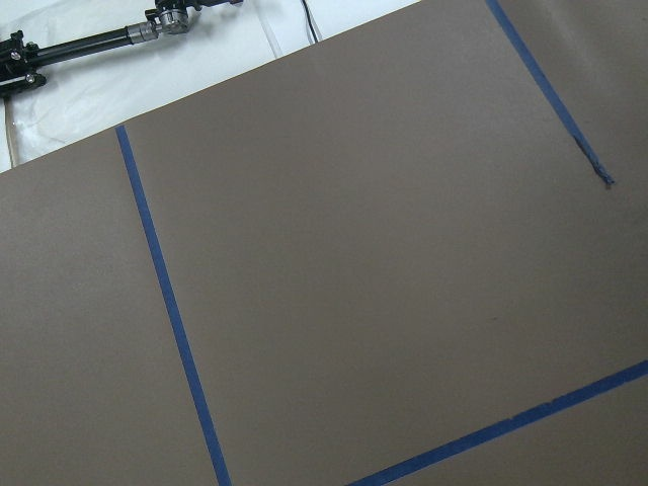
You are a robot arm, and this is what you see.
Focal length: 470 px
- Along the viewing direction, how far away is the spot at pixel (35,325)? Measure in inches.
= 17
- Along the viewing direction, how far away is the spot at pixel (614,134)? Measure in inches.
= 17
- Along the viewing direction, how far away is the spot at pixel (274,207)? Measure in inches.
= 18
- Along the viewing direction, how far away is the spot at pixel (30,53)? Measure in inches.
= 23
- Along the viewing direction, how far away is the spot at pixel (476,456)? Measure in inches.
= 15
